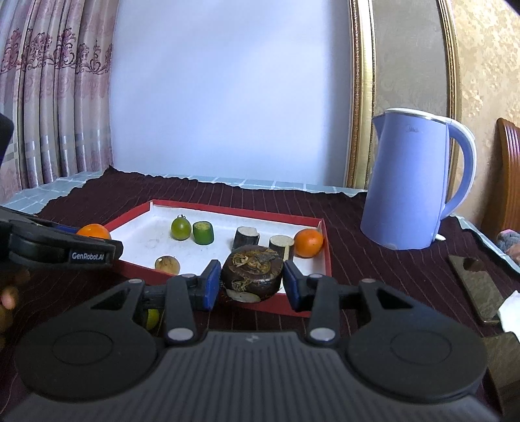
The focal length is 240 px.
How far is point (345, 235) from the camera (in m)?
0.393
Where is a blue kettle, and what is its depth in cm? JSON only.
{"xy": [405, 210], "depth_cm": 33.0}
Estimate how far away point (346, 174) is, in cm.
77.3
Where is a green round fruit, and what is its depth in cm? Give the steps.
Position in the image: (181, 227)
Edge pixels: (173, 220), (188, 237)
Size in pixels = √((188 - 173)² + (237 - 220)²) = 23 px
Physical size ≈ 3.5 cm
Distance = focal length × physical size / size in pixels = 240 × 3.5 / 23 = 36.5 cm
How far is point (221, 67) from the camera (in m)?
0.871
